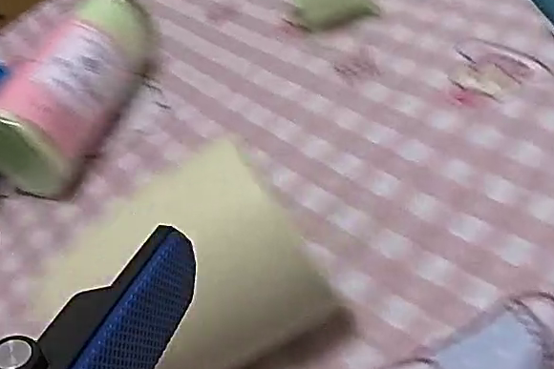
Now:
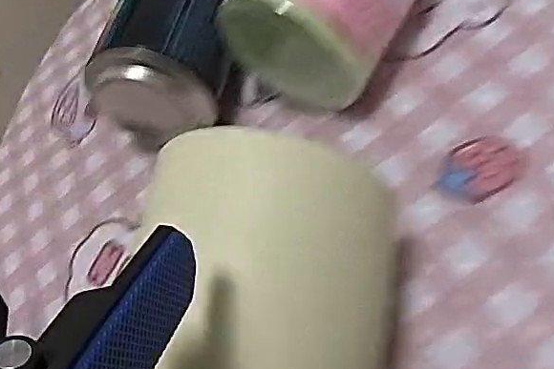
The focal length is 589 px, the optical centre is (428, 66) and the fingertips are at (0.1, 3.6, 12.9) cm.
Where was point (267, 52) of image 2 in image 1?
[8, 157]
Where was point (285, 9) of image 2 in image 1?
[9, 125]
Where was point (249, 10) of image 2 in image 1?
out of view
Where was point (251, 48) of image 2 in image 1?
out of view
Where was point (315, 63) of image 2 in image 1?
[32, 161]
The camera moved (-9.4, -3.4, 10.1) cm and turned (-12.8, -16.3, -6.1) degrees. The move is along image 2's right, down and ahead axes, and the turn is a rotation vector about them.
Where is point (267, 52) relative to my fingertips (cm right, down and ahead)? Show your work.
Same point in image 1: (8, 157)
Lens distortion: too large to triangulate
Depth by eye ≈ 23.9 cm
Right of the camera ≈ -6.7 cm
Down from the camera ≈ -0.6 cm
From the fingertips = (right, down, depth) − fingertips = (-6.7, -0.6, 23.9) − (0.1, 3.6, 12.9) = (-6.8, -4.2, 11.0) cm
Between the fingers? no
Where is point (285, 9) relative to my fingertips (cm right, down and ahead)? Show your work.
Same point in image 1: (9, 125)
Lens distortion: too large to triangulate
Depth by eye ≈ 21.2 cm
Right of the camera ≈ -5.3 cm
Down from the camera ≈ -2.1 cm
From the fingertips = (right, down, depth) − fingertips = (-5.3, -2.1, 21.2) − (0.1, 3.6, 12.9) = (-5.4, -5.7, 8.3) cm
Between the fingers? no
